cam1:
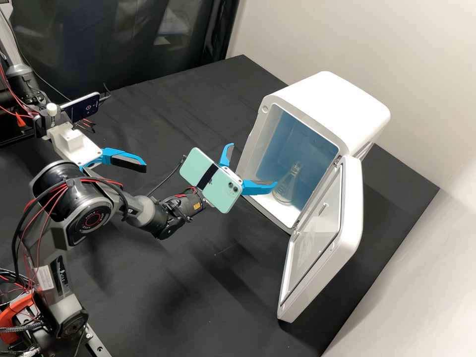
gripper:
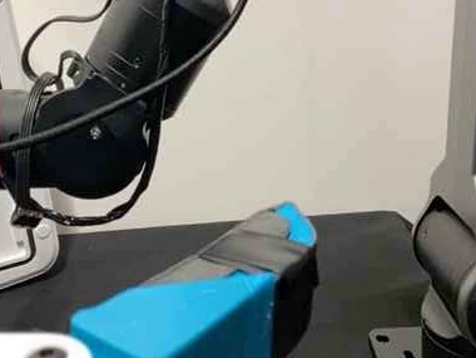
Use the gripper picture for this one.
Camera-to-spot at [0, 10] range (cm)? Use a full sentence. The z-distance from the camera to the spot at [0, 10] is 55.5 cm.
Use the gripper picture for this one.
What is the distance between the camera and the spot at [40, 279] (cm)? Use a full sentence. Looking through the camera, the spot at [40, 279] is about 64.4 cm away.
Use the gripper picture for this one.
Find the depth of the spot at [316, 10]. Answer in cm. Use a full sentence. The estimated depth of the spot at [316, 10] from the camera is 68.3 cm.
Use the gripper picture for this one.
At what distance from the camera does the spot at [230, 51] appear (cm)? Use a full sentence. The distance between the camera and the spot at [230, 51] comes out to 68.8 cm.
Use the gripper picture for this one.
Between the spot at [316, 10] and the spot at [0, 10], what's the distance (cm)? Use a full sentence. Taking depth into account, the spot at [316, 10] and the spot at [0, 10] are 36.1 cm apart.
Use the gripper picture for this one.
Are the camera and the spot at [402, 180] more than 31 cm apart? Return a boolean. true
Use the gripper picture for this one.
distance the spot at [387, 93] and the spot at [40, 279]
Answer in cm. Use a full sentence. distance from the spot at [387, 93] to the spot at [40, 279] is roughly 48.3 cm
